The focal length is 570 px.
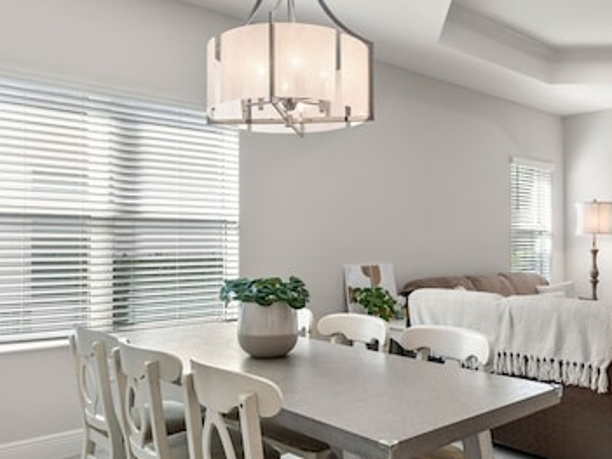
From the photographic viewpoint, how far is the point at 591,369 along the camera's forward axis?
8.95 feet

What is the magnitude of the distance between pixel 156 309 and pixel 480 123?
4.00 m

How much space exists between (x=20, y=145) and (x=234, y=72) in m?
1.70

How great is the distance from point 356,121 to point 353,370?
981 mm

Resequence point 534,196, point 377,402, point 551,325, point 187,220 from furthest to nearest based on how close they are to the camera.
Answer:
point 534,196
point 187,220
point 551,325
point 377,402

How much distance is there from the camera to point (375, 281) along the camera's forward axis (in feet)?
15.4

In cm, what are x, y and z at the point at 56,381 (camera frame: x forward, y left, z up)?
(325, 141, -86)

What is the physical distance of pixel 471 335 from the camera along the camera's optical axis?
6.93ft

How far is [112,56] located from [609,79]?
4651 millimetres

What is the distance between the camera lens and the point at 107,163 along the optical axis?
11.5ft

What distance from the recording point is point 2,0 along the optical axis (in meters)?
3.14

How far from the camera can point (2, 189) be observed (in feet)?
10.2

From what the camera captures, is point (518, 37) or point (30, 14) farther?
point (518, 37)

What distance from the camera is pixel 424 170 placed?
17.7ft

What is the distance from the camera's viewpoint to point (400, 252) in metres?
5.14

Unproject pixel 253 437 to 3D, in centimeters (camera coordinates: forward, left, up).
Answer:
(139, 13, -51)

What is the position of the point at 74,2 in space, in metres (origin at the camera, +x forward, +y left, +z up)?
(3.37, 1.34, 1.31)

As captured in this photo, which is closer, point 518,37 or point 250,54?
point 250,54

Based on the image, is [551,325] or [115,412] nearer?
[115,412]

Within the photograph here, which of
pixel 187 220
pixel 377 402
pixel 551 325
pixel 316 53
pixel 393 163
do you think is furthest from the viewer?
pixel 393 163

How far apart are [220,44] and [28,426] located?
2348 mm

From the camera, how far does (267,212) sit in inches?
165

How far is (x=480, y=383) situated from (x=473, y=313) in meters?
1.44
